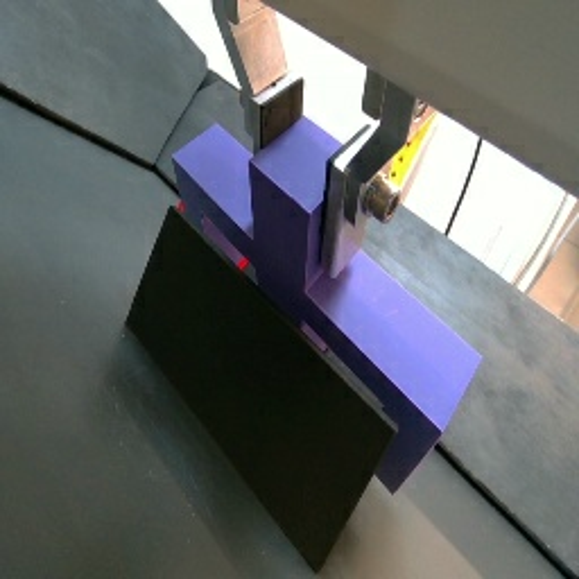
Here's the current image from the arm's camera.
[INFO] estimated depth of the block at (317, 283): 14.7 centimetres
[INFO] estimated depth of the fixture at (261, 412): 13.8 centimetres
[INFO] estimated depth of point (28, 197): 20.6 centimetres
